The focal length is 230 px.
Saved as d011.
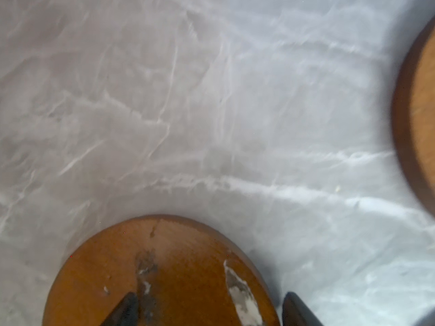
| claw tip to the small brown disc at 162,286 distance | 2 centimeters |
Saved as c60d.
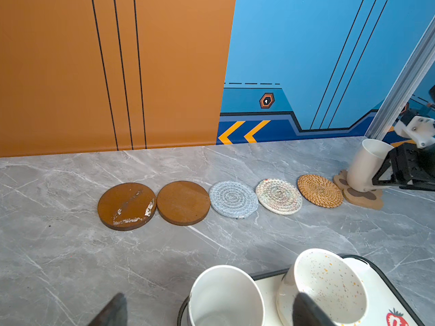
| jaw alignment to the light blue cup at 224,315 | 2 centimeters right / 21 centimeters down |
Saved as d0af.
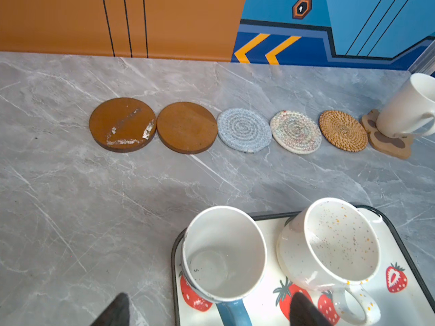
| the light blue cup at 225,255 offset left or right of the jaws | 2 centimeters right |
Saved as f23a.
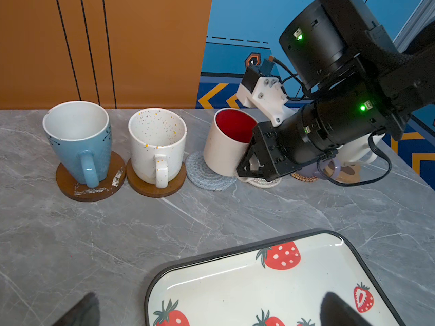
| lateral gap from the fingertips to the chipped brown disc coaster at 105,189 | 17 centimeters left |
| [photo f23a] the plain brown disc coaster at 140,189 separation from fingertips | 32 centimeters |
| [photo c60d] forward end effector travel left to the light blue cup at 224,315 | 14 centimeters |
